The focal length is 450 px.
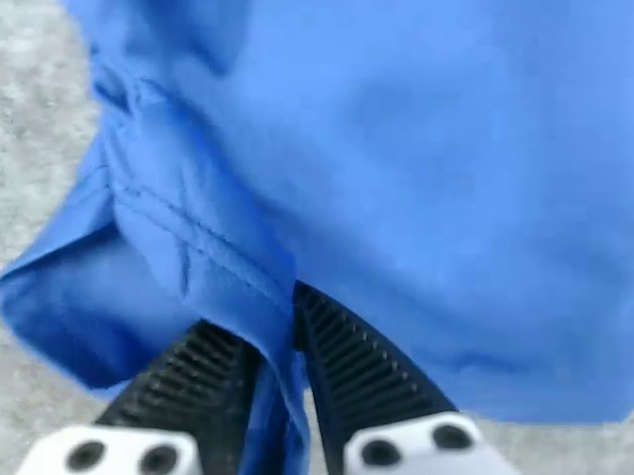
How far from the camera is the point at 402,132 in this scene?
0.131 m

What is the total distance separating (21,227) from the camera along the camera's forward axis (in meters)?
0.175

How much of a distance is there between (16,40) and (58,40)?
15mm

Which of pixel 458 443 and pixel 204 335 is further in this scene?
pixel 204 335

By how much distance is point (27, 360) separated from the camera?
0.209m

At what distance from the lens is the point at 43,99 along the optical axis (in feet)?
0.489

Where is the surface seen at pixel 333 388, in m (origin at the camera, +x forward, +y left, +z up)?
(0.093, -0.003, -0.031)

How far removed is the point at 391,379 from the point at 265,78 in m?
0.087

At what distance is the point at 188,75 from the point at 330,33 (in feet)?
0.136

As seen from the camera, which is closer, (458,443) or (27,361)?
(458,443)

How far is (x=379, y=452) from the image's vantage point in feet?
0.250

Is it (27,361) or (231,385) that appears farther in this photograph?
(27,361)

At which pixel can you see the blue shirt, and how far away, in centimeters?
(396, 168), 13.5 centimeters

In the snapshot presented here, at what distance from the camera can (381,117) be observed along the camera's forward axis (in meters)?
0.129

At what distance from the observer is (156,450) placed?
73 mm

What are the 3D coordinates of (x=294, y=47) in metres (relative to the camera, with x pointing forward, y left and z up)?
(0.124, 0.006, 0.052)

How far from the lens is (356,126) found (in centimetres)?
13.0

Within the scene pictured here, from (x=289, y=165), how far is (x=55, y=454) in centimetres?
9.2
